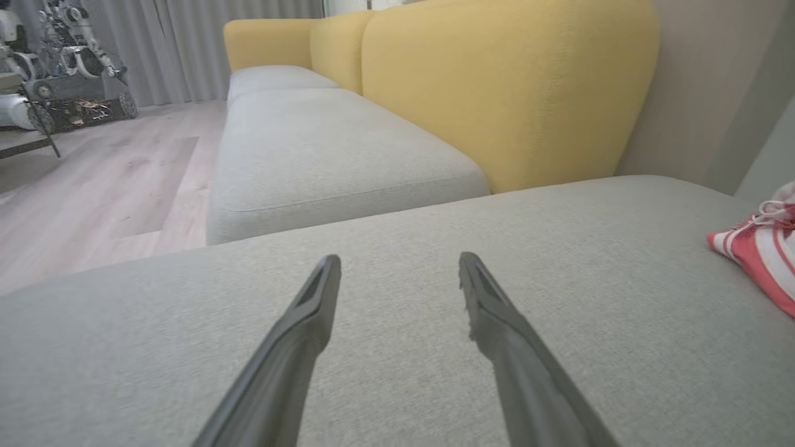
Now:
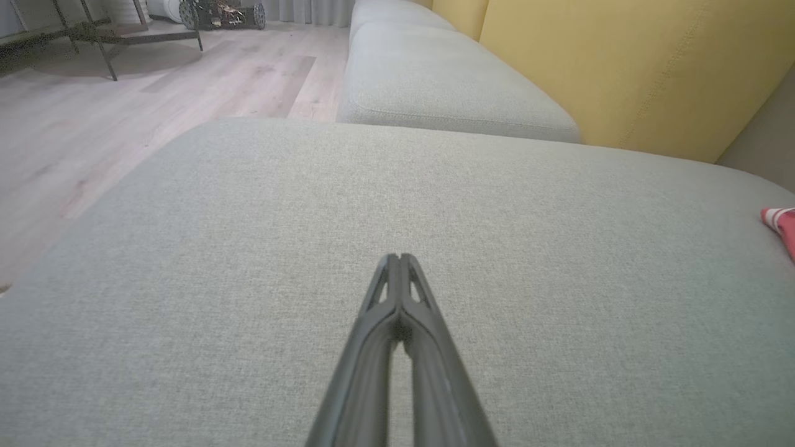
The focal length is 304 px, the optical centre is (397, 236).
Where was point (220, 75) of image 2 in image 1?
[81, 182]
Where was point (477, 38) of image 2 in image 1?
[360, 92]
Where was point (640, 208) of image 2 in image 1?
[591, 291]
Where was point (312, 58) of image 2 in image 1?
[194, 139]
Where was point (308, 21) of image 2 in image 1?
[187, 99]
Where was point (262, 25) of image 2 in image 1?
[133, 113]
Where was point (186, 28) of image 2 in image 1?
[40, 135]
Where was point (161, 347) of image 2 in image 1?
out of view
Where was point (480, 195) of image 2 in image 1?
[386, 353]
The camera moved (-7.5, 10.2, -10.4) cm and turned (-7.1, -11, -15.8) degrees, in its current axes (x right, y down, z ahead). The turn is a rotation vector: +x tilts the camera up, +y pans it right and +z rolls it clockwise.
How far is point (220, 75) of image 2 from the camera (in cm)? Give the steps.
In image 1: (81, 182)
Lens distortion: too large to triangulate
Depth by eye ≈ 163.0 cm
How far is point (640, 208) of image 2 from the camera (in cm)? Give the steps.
In image 1: (591, 291)
Lens distortion: small
Without the rotation = (591, 291) rotated by (7.1, 11, 15.8) degrees = (656, 324)
Shift in y = 324 − 208 = 116 px
Pixels from centre = 324 − 236 = 88 px
Depth = (focal length × move down − pixels from centre × move ahead) / shift = (304 × 10.2 − 88 × (-10.4)) / 116 = (3100.8 − (-915.2)) / 116 = 4016 / 116 = 34.6 cm
